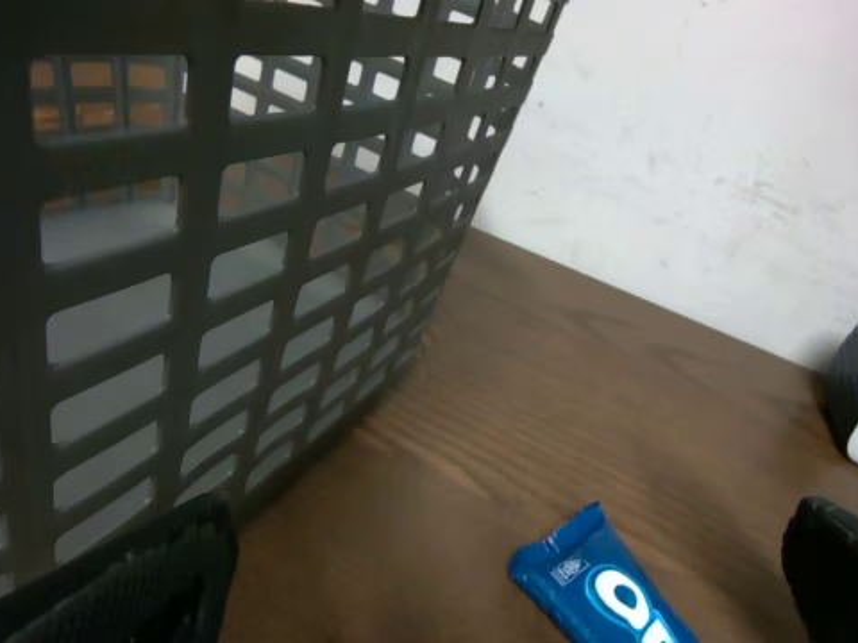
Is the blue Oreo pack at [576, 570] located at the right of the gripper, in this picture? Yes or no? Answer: Yes.
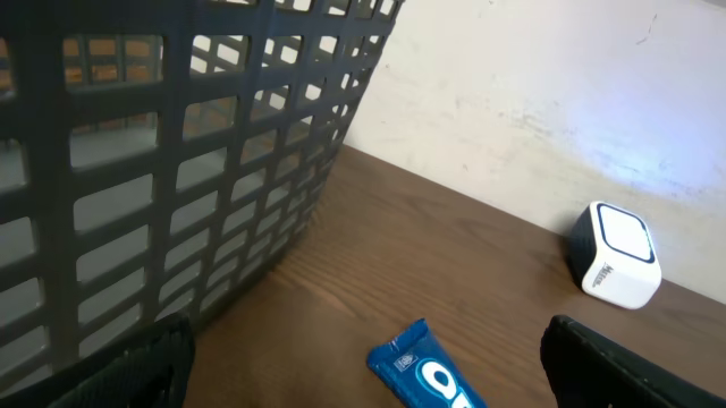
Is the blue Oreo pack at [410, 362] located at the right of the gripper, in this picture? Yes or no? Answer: Yes.
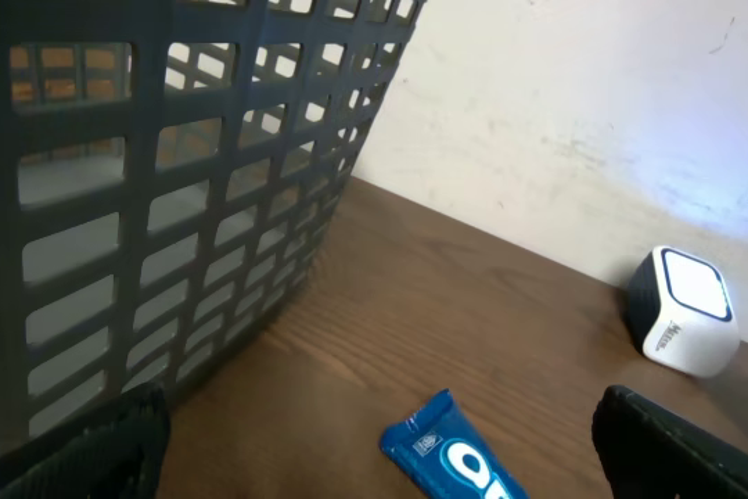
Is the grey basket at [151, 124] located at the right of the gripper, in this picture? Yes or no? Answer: No.
